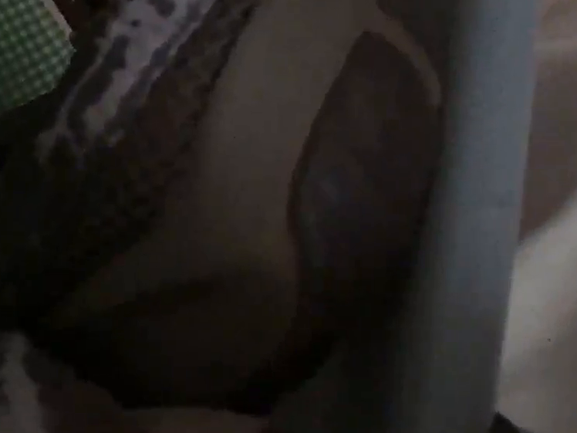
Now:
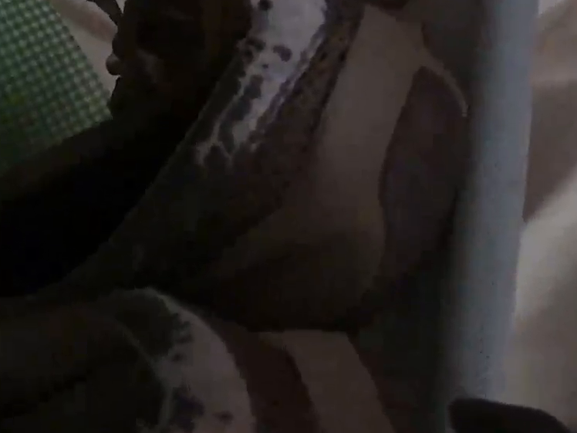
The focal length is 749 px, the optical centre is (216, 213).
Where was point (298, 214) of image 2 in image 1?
[180, 252]
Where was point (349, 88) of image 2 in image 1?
[249, 71]
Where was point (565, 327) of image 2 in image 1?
out of view
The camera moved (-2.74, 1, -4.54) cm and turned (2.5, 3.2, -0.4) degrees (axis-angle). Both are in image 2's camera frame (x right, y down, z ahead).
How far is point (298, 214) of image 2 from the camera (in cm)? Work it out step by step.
In image 1: (180, 252)
Lens distortion: small
With the camera's turn undone = (180, 252) rotated by (-2.5, -3.2, 0.4) degrees = (137, 285)
Parallax in x = 137 − 298 = -161 px
Pixels from centre = 137 − 216 = -79 px
Depth = (focal length × move right − pixels from centre × move ahead) ÷ parallax = (749 × (-2.74) − (-79) × (-4.54)) ÷ (-161) = (-2052.26 − 358.66) ÷ (-161) = -2410.92 ÷ (-161) = 15.0 cm
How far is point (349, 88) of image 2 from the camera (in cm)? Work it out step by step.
In image 1: (249, 71)
Lens distortion: small
With the camera's turn undone = (249, 71) rotated by (-2.5, -3.2, 0.4) degrees = (208, 105)
Parallax in x = 208 − 349 = -141 px
Pixels from centre = 208 − 216 = -8 px
Depth = (focal length × move right − pixels from centre × move ahead) ÷ parallax = (749 × (-2.74) − (-8) × (-4.54)) ÷ (-141) = (-2052.26 − 36.32) ÷ (-141) = -2088.58 ÷ (-141) = 14.8 cm
